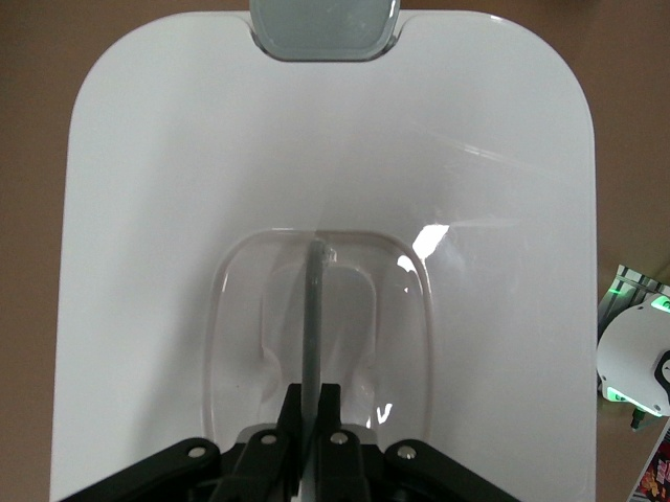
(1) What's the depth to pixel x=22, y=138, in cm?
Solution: It's about 39.2 centimeters away.
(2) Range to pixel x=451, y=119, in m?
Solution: Somewhere near 0.171 meters.
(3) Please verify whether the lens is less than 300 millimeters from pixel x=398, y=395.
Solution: yep
